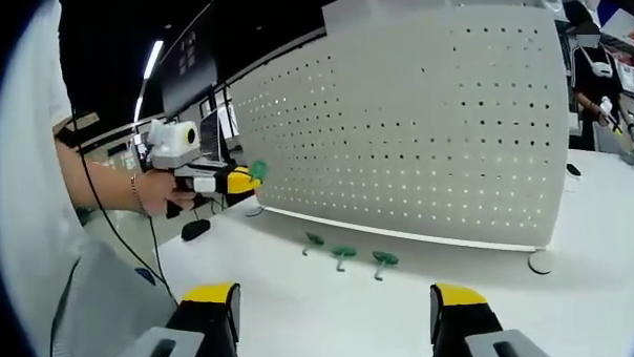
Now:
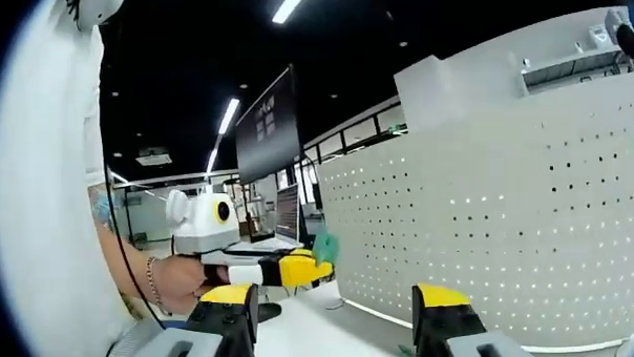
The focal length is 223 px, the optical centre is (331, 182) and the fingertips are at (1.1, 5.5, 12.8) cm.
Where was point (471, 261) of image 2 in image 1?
[387, 166]
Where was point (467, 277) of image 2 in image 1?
[384, 181]
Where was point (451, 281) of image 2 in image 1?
[370, 185]
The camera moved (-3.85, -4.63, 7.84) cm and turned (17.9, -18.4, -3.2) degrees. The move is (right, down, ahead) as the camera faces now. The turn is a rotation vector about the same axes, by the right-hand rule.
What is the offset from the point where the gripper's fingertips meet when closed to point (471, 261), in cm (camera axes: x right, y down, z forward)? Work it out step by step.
In image 1: (387, 166)
Lens distortion: too large to triangulate
Estimated depth ≈ 26.5 cm
Right of the camera ≈ 20.7 cm
Down from the camera ≈ 11.7 cm
Offset = (right, down, depth) − fingertips = (20.7, 11.7, 26.5) − (1.1, 5.5, 12.8) = (19.6, 6.2, 13.7) cm
Between the fingers? no
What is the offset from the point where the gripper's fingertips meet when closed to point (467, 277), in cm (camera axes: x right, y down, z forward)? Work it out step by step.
In image 1: (384, 181)
Lens distortion: too large to triangulate
Estimated depth ≈ 26.9 cm
Right of the camera ≈ 20.7 cm
Down from the camera ≈ 14.4 cm
Offset = (right, down, depth) − fingertips = (20.7, 14.4, 26.9) − (1.1, 5.5, 12.8) = (19.6, 8.9, 14.1) cm
Between the fingers? no
